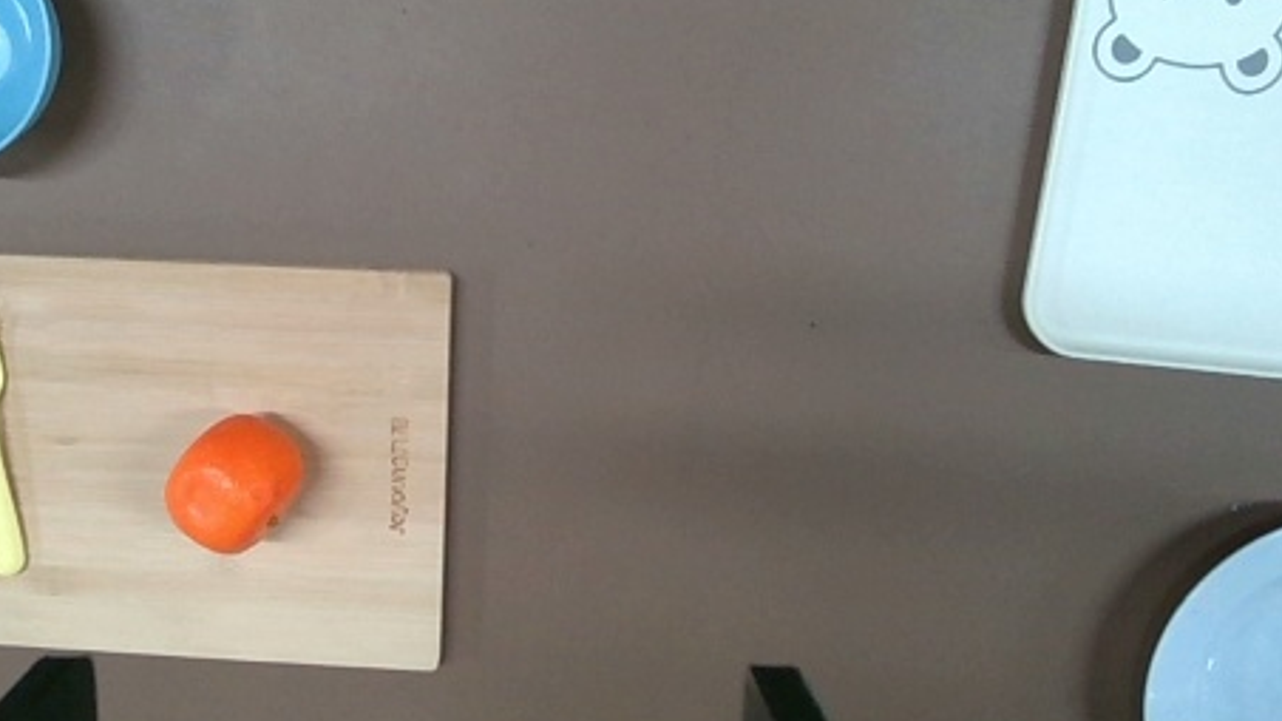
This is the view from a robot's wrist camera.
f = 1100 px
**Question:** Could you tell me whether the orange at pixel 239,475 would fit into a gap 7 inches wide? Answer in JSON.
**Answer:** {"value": true}

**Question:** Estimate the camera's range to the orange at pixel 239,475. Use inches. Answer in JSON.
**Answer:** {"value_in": 22.5}

